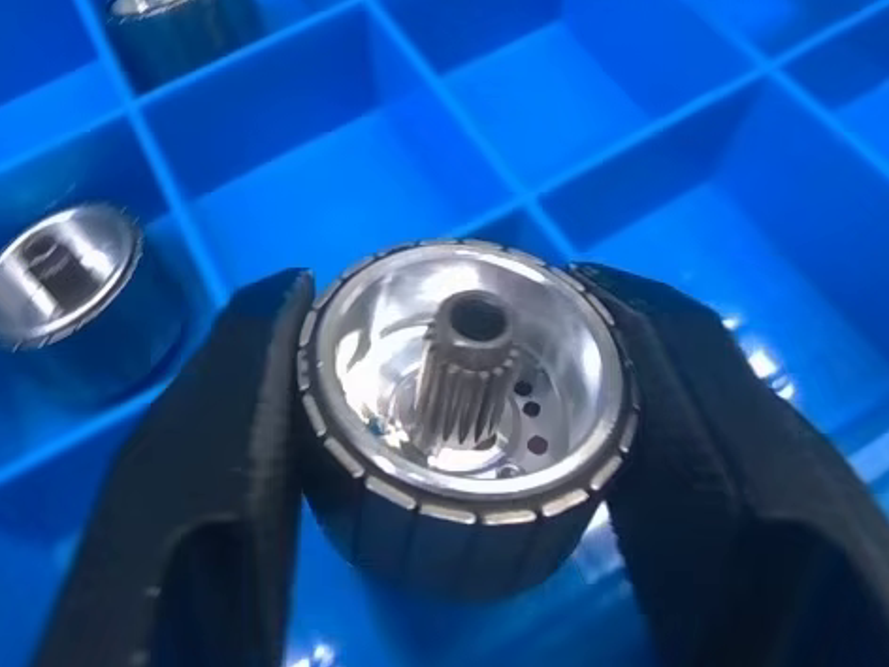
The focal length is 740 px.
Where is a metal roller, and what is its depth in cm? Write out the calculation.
Pixel: (468, 402)
Opposite edges: (467, 242), (467, 598)
Apparent span = 598 - 242 = 356 px
Real span ~ 3.8 cm
Depth = focal length * real span / apparent span = 740 * 3.8 / 356 = 7.9 cm
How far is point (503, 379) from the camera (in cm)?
7.4
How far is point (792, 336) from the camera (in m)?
0.133
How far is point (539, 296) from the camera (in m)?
0.080
